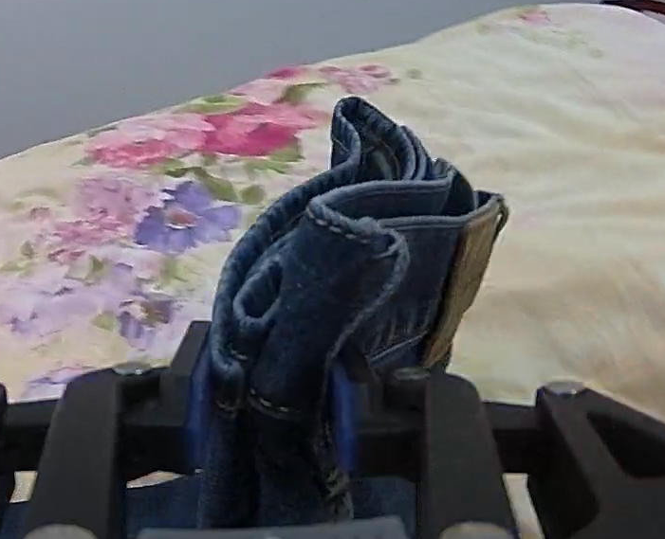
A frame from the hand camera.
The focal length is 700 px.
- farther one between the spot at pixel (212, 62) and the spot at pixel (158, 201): The spot at pixel (212, 62).
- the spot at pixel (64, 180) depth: 0.76 m.
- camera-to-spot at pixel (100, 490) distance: 0.07 m.
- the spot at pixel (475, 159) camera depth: 0.61 m.
